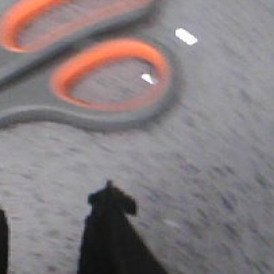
What distance separates the flat-lying scissors seen at x=6, y=95 from the camera? (Unit: cm)
Answer: 26.0 centimeters
What's the straight distance from the flat-lying scissors seen at x=6, y=95 over to pixel x=129, y=27? (Unit: cm)
Answer: 5.9 centimeters
Quick one: depth of pixel x=72, y=209? (Unit: cm)
Answer: 24.5 centimeters
Compute the depth of pixel x=129, y=27 in camera coordinates. (Unit: cm)
Answer: 27.7 centimeters
